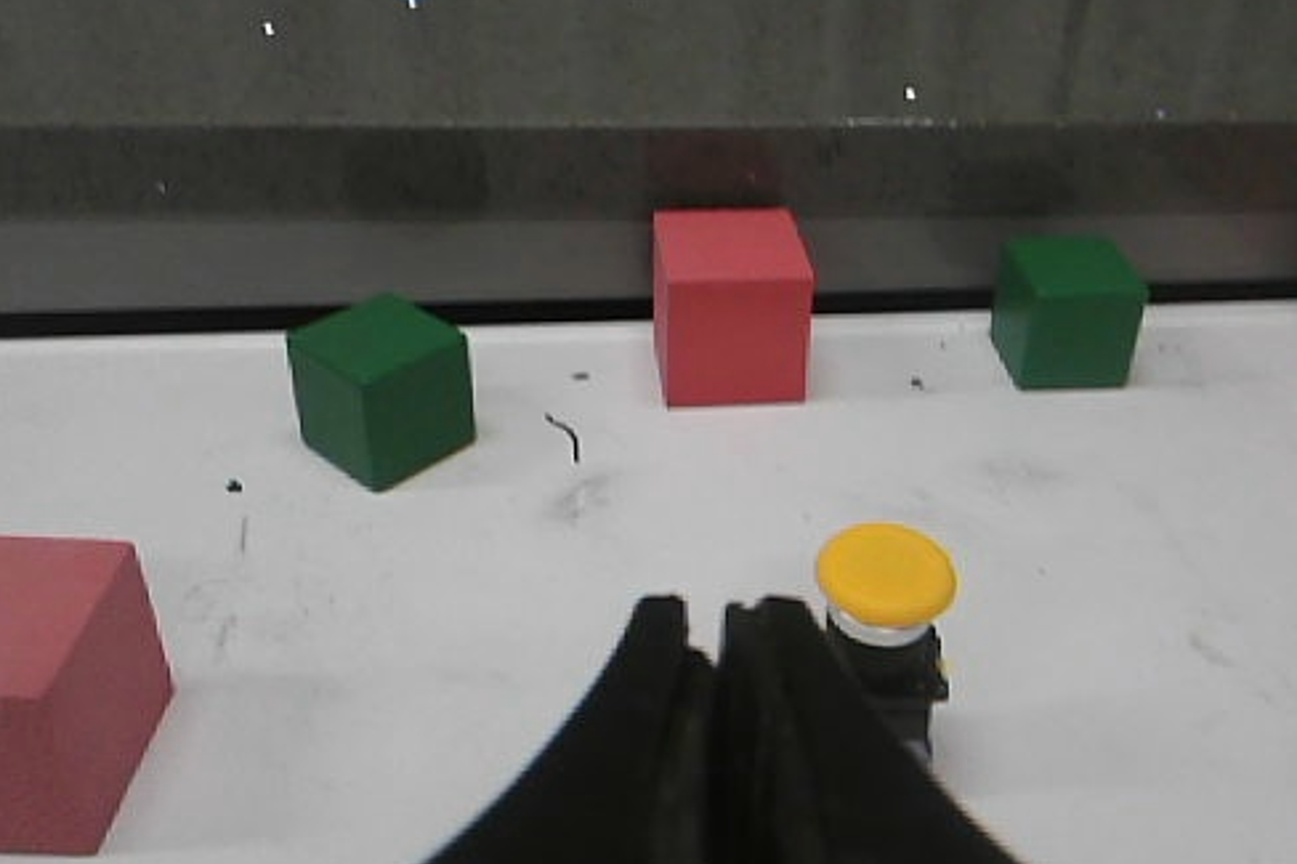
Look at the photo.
[request] Pushing it toward the image centre, which direction does the yellow cap at (883, 572) go: left or right?
A: left
B: right
[reply] A
[request] To help someone find the yellow cap at (883, 572), should I tell them to look right of the pink cube at (27, 687) in the image?
A: no
B: yes
[reply] B
